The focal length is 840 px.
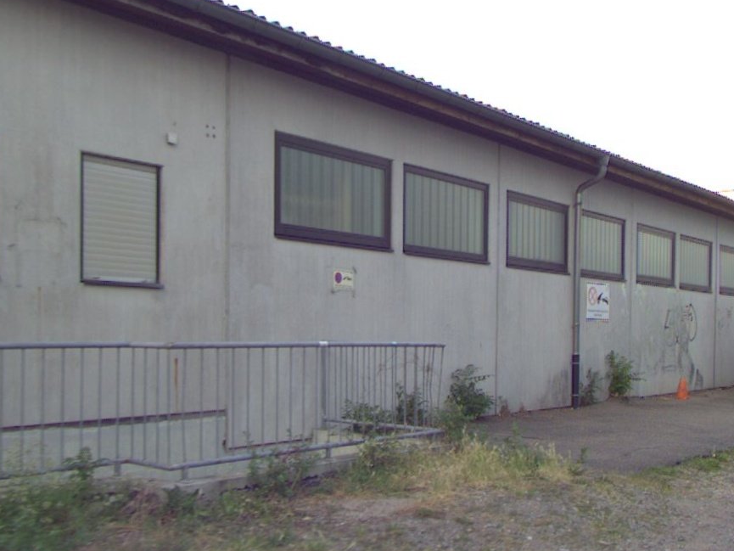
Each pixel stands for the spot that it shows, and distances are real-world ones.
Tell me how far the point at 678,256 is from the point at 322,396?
10329mm

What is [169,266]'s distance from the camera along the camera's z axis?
289 inches

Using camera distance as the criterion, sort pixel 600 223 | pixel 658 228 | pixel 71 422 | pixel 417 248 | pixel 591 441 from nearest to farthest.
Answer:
pixel 71 422 → pixel 591 441 → pixel 417 248 → pixel 600 223 → pixel 658 228

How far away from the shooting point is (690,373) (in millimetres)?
16056

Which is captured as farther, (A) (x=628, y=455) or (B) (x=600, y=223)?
(B) (x=600, y=223)

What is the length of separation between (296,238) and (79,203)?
2514 millimetres

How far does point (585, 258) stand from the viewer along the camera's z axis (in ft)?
45.0

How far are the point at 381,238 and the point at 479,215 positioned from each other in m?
2.42

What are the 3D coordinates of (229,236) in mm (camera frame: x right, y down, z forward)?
(-1293, -351, 7870)

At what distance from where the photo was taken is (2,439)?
19.9 ft

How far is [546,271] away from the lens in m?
12.6

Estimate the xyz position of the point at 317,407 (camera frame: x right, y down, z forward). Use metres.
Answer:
(-0.53, 1.32, 8.73)

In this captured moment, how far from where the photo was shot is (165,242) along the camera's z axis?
7.30 metres

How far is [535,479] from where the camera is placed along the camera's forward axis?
253 inches

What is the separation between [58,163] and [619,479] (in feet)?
16.6

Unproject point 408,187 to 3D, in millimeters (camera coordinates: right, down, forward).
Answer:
(474, -991, 10153)

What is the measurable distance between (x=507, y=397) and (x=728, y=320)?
9.33 meters

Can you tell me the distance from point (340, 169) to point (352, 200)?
1.52 feet

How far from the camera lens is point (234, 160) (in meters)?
7.98

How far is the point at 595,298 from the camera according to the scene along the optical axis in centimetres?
1379

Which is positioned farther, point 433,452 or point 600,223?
point 600,223

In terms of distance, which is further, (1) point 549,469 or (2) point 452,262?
(2) point 452,262

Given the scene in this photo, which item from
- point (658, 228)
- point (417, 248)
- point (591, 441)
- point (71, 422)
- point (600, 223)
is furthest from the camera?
point (658, 228)
